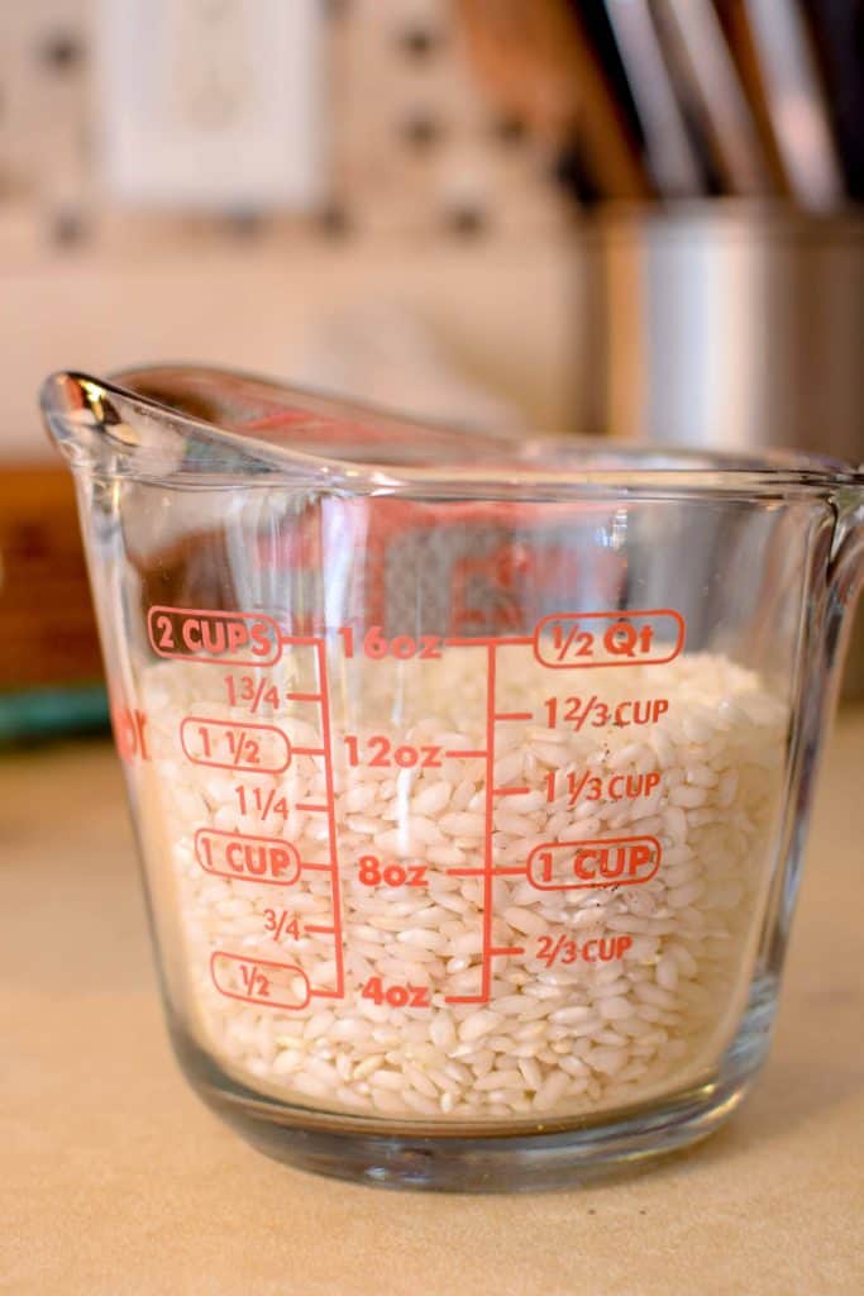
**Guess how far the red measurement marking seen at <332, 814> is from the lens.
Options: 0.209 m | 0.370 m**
0.370 m

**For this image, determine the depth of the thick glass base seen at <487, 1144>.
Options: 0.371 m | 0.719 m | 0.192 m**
0.371 m

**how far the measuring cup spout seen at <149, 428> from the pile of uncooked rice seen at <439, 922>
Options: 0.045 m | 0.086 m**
0.086 m

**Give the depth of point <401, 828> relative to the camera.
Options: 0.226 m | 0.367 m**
0.367 m

